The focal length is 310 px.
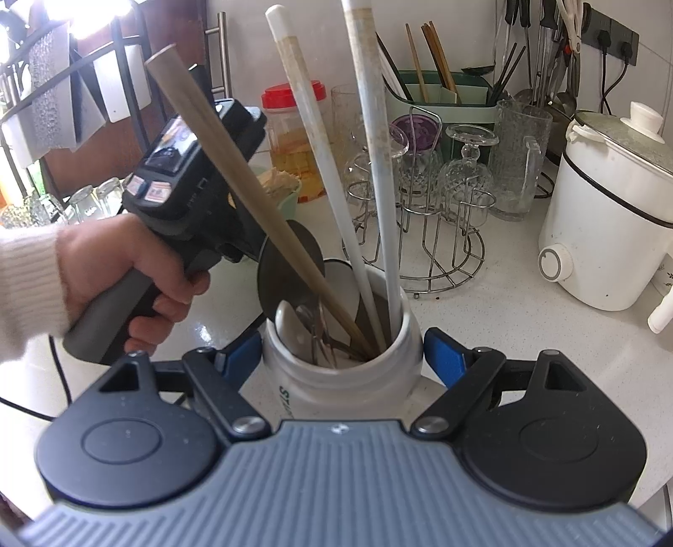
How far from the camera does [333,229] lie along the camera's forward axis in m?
0.400

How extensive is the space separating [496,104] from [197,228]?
0.442 metres

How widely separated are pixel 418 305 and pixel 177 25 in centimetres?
51.0

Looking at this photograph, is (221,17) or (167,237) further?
(221,17)

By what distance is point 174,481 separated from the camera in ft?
0.119

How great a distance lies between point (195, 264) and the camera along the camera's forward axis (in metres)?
0.196

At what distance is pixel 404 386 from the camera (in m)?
0.114

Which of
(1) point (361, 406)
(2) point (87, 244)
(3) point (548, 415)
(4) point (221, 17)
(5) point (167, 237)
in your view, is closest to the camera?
(3) point (548, 415)

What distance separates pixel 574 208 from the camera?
24.7 centimetres

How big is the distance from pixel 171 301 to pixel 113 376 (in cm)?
12.5

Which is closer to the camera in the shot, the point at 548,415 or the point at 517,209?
the point at 548,415

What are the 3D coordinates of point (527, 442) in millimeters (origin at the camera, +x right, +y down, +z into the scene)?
(36, 35, 44)

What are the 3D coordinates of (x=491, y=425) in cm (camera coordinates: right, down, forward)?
(3.1, 3.4, 5.1)

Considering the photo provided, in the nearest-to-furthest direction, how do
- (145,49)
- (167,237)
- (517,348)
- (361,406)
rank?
(361,406)
(167,237)
(517,348)
(145,49)

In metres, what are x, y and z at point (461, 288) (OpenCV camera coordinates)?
(0.128, 0.030, 0.312)

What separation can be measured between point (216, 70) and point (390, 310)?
0.444 meters

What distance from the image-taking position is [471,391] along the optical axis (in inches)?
2.65

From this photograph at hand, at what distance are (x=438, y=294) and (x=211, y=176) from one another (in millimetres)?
244

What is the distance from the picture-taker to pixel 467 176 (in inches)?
12.80

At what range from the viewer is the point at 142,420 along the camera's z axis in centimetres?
4.9

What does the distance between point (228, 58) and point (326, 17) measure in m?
0.159

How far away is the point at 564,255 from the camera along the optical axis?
0.266m
